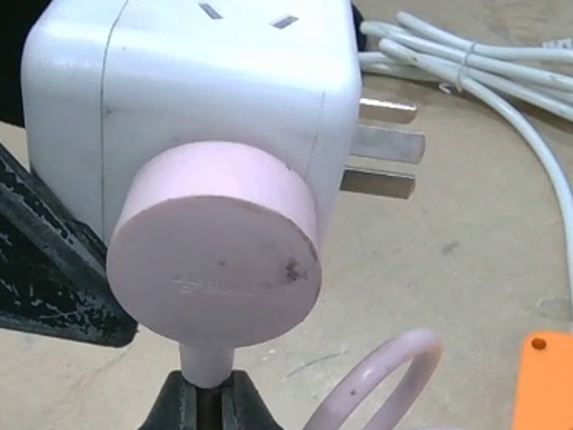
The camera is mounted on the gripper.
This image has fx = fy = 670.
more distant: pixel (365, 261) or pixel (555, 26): pixel (555, 26)
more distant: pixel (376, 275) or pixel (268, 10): pixel (376, 275)
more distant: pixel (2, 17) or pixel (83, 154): pixel (2, 17)
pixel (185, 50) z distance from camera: 11.1 centimeters
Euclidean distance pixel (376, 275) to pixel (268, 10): 24.4 centimeters
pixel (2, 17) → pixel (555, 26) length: 40.2 centimeters
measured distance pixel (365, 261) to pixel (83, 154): 26.3 centimeters
